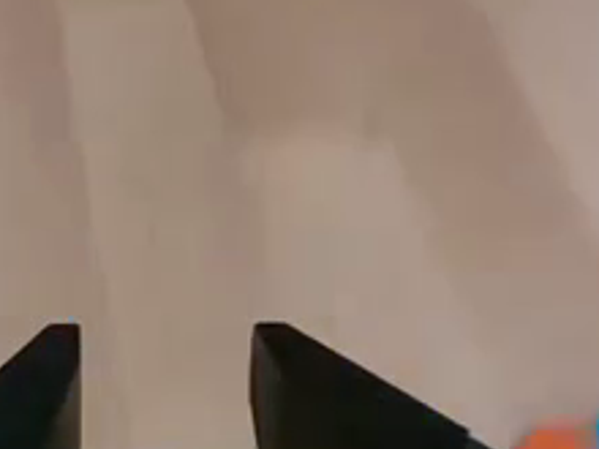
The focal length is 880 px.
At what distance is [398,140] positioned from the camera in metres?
0.287

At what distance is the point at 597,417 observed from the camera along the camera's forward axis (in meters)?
0.242

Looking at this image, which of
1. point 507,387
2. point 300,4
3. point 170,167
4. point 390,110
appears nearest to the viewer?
point 507,387

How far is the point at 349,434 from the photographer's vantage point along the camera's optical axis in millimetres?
79

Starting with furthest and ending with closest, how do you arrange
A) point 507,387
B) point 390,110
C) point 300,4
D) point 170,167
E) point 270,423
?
point 300,4 > point 390,110 > point 170,167 > point 507,387 > point 270,423

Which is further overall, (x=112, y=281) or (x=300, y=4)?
(x=300, y=4)

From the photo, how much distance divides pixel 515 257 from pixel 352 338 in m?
0.054

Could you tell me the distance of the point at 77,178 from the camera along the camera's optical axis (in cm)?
26.6

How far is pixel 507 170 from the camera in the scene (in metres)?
0.284

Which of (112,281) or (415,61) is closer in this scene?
(112,281)

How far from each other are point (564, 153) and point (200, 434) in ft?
0.465

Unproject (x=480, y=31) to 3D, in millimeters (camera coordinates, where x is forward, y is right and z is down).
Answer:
(317, 58, -65)

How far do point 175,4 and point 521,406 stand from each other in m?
0.173

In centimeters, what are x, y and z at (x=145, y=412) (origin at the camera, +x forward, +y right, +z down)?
(22.7, -4.0, 4.9)

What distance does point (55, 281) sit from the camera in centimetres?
24.5

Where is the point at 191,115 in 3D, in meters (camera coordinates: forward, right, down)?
(0.285, -0.035, -0.035)

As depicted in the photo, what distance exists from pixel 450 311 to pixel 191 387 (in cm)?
7.3

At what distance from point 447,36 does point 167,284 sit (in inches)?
5.26

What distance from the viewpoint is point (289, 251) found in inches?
10.23

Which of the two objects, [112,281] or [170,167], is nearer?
[112,281]

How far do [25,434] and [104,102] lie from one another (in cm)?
22.5

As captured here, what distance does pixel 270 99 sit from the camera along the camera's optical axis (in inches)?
11.48

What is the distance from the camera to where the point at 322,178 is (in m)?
0.276
